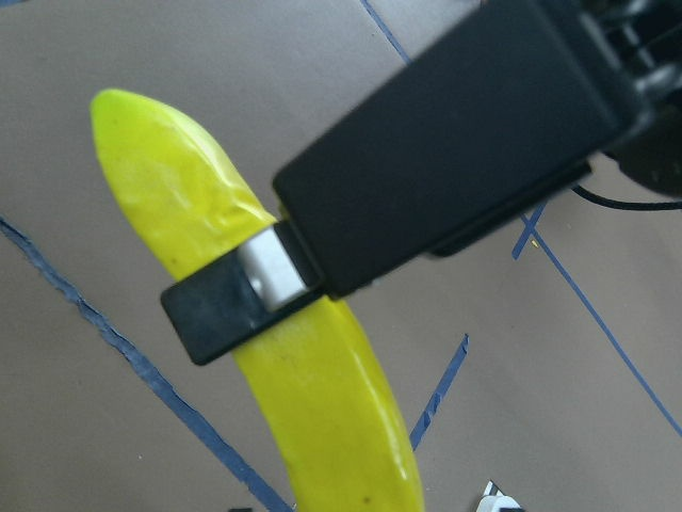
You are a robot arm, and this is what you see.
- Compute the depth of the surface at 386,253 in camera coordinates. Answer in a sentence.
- The depth is 3.6 in.
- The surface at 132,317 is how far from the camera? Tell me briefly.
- Estimated at 11.1 in.
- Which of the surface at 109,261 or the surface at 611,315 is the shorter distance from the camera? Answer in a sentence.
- The surface at 109,261 is closer to the camera.
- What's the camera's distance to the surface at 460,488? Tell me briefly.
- Roughly 14.9 in from the viewpoint.
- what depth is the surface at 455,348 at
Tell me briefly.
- Roughly 16.6 in.
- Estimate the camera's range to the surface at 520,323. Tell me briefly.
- About 19.0 in.
